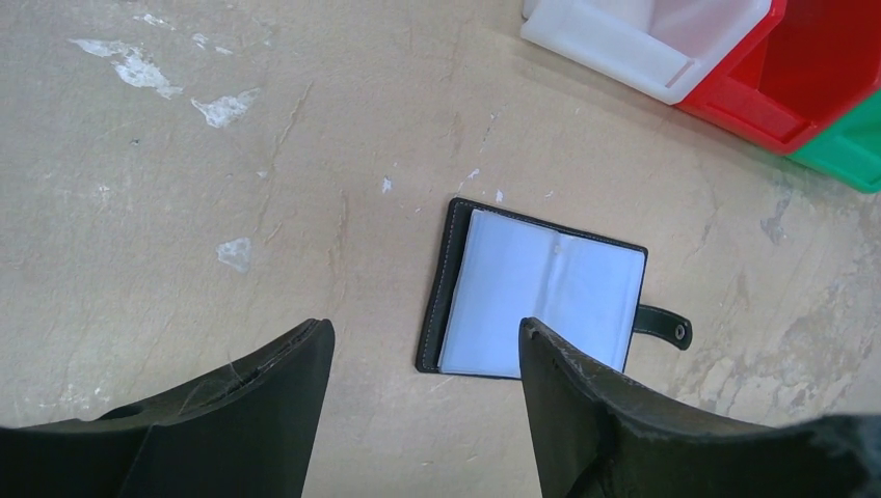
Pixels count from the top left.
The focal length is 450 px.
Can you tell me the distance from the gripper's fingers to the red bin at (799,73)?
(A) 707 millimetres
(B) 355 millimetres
(B) 355 millimetres

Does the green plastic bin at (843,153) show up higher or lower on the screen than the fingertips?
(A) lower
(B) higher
(B) higher

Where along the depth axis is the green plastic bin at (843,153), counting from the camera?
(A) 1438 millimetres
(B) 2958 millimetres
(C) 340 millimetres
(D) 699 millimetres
(C) 340 millimetres

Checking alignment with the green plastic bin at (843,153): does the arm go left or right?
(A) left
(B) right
(B) right

